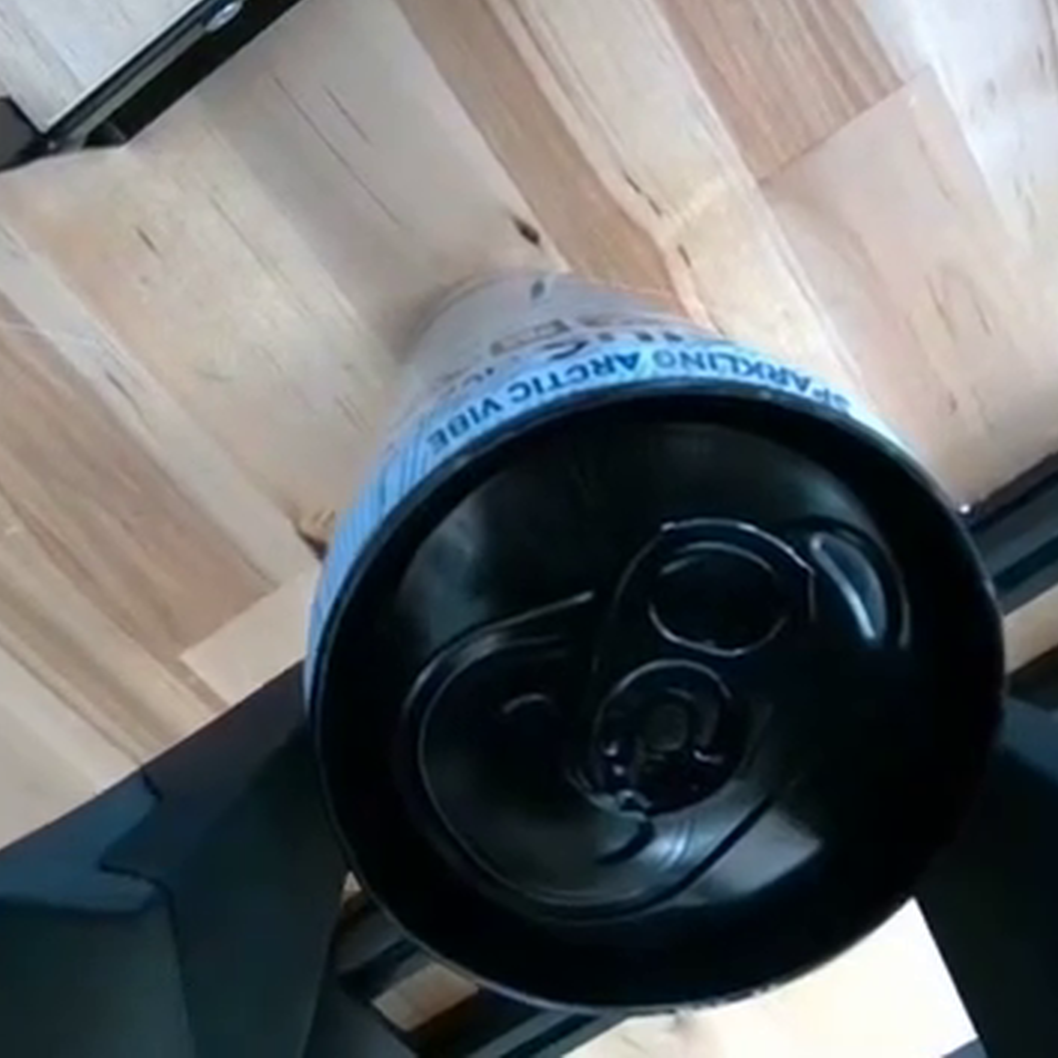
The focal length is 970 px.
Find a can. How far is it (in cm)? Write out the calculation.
Position in the image: (656, 641)
Edge pixels: (515, 994), (780, 363)
Apparent span = √((780 - 515)² + (994 - 363)²) = 684 px
True span ≈ 5.7 cm
Depth = focal length × true span / apparent span = 970 × 5.7 / 684 = 8.1 cm
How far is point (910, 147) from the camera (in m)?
0.213
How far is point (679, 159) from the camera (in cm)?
20.9
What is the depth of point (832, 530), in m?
0.078
